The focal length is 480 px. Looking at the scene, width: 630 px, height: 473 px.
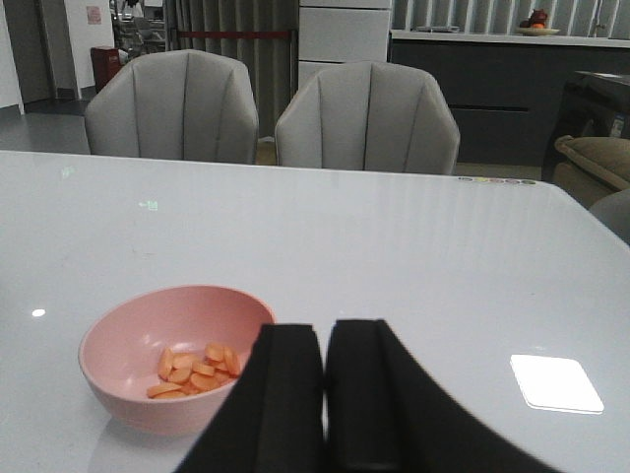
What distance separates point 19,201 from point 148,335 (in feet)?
1.54

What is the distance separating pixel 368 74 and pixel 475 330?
1014 mm

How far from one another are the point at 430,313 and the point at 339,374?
40.5cm

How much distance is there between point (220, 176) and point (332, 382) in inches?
31.05

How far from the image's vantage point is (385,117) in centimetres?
131.1

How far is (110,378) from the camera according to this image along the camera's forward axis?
0.35 meters

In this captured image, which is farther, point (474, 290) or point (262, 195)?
point (262, 195)

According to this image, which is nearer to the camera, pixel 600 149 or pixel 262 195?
pixel 262 195

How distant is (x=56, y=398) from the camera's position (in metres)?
0.36

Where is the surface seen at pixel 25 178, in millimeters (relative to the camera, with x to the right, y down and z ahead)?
(-480, -77, 818)

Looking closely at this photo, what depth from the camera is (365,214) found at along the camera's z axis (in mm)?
716

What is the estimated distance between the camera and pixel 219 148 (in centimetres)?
136.8

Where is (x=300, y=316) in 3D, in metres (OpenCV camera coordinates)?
(-0.011, 0.088, 0.467)

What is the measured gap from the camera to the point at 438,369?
40.4 centimetres

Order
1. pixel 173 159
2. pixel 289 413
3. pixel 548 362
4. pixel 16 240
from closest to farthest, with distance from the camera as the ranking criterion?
pixel 289 413
pixel 548 362
pixel 16 240
pixel 173 159

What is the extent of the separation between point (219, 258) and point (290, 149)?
0.73 m

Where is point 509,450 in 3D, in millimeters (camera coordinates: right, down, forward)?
(28, 32, 69)

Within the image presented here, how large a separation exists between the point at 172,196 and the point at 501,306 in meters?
0.51

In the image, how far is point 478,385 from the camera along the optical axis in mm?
389

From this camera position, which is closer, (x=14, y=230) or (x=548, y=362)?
(x=548, y=362)

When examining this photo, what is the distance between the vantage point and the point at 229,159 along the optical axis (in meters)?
1.34

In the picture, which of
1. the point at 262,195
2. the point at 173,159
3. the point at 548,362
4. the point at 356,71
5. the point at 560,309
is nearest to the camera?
the point at 548,362

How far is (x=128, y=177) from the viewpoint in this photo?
0.84m
